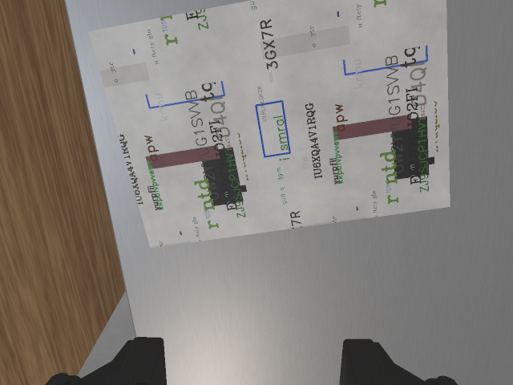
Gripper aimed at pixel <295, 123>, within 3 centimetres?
no
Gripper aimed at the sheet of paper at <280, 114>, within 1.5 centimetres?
no
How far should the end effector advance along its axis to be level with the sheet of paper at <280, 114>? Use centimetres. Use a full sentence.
Counting only the direction the gripper points, the sheet of paper at <280, 114> is ahead of the jaw tips by 28.4 centimetres.
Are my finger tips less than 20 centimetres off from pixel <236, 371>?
no
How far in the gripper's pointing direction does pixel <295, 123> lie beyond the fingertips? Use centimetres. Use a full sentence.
The remaining forward travel before the fingers are even with pixel <295, 123> is 28.4 centimetres.
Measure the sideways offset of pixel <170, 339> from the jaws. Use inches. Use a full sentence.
To be in line with pixel <170, 339>, the fingertips should slide 3.7 inches to the left.
